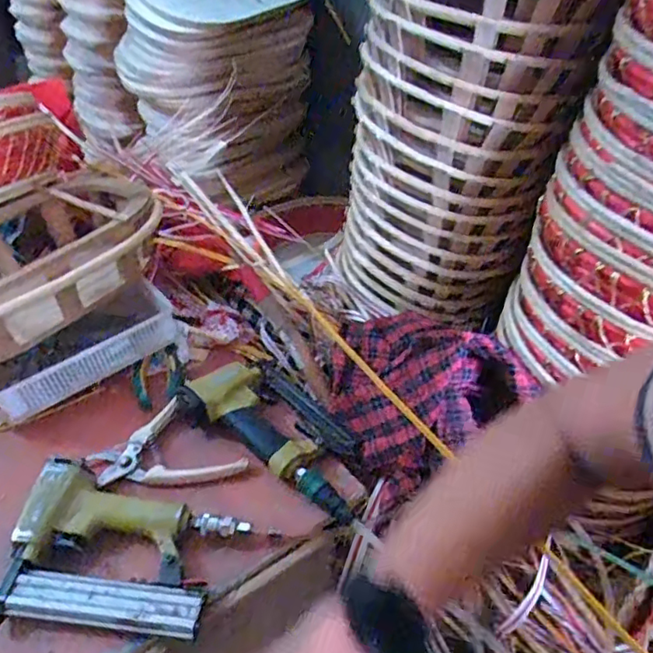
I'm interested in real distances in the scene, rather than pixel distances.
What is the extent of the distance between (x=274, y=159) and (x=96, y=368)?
0.77m

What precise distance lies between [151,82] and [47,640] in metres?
1.03

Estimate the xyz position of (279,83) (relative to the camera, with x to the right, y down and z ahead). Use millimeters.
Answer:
(-102, -527, 1270)

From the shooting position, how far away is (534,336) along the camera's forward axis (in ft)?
2.30

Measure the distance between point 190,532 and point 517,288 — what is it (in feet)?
1.55

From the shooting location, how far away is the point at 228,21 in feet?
3.65

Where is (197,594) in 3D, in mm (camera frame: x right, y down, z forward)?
(-120, 250, 556)

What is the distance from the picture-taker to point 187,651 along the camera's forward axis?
0.54m

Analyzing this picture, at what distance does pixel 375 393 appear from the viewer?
70.0 cm

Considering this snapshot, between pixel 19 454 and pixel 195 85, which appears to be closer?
pixel 19 454

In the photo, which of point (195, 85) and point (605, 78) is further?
point (195, 85)

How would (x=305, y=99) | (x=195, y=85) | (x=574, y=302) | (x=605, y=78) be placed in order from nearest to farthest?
(x=605, y=78) → (x=574, y=302) → (x=195, y=85) → (x=305, y=99)

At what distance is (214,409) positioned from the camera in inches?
28.09

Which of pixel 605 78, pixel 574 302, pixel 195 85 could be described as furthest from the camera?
pixel 195 85

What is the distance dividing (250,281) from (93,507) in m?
0.36

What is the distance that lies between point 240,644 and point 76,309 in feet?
1.52

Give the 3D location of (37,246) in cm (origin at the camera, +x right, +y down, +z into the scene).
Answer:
(-46.2, -12.9, 94.6)

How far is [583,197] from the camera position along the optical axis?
57.4 cm

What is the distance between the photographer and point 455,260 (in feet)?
2.62

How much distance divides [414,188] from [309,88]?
2.321 ft

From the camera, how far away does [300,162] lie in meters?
1.43

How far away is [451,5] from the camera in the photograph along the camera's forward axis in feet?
1.94

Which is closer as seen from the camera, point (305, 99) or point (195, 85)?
point (195, 85)
